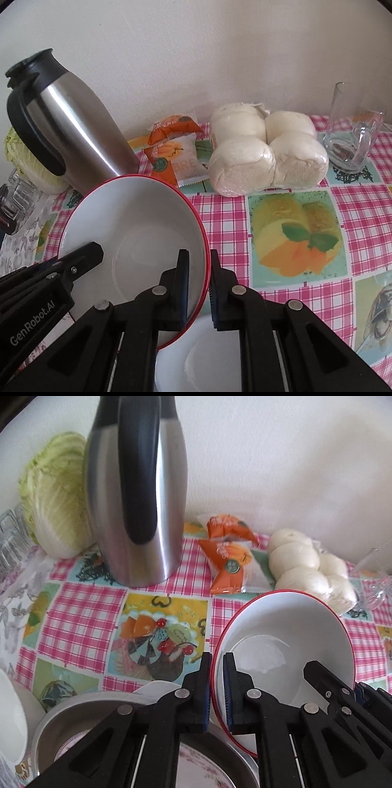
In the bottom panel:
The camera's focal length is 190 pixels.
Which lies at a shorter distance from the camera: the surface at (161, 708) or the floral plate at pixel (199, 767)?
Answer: surface at (161, 708)
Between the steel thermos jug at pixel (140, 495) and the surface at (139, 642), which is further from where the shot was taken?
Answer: surface at (139, 642)
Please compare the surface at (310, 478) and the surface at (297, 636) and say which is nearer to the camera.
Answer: surface at (297, 636)
